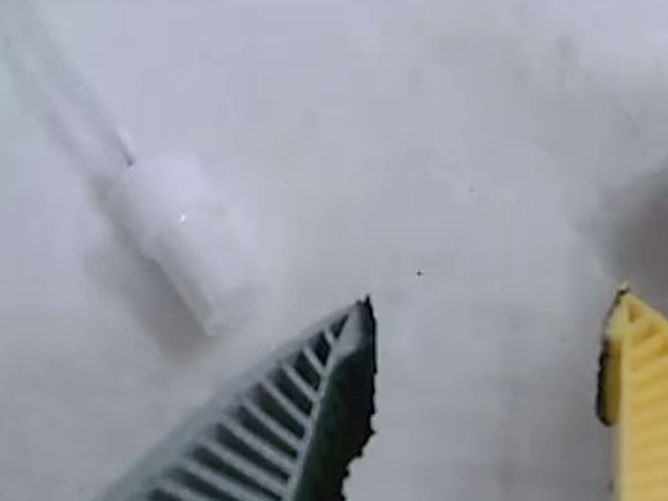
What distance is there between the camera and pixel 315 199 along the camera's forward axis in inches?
8.01

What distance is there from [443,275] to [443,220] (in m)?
0.013

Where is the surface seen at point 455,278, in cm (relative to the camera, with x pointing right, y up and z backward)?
(2.7, -0.7, -19.5)

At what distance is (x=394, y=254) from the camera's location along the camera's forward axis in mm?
198

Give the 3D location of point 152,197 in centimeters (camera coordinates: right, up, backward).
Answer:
(-4.2, 1.3, -20.6)

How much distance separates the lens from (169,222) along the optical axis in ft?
0.669

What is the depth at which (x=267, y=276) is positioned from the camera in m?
0.198

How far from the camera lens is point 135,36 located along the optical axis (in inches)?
8.72

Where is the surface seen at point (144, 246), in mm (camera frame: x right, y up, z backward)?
(-43, 1, -202)

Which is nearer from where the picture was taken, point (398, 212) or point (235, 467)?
point (235, 467)

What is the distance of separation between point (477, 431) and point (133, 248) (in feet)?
0.286

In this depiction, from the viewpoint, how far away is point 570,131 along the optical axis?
0.676 ft

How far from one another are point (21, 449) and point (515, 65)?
143mm

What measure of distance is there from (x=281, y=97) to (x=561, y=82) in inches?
2.78

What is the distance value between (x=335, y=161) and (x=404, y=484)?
75mm

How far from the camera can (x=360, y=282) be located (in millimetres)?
196

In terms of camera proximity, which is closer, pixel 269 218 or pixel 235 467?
pixel 235 467

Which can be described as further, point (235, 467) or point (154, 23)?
point (154, 23)

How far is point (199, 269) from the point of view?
0.654 ft

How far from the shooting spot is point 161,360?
0.635ft

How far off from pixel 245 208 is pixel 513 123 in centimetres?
6.8
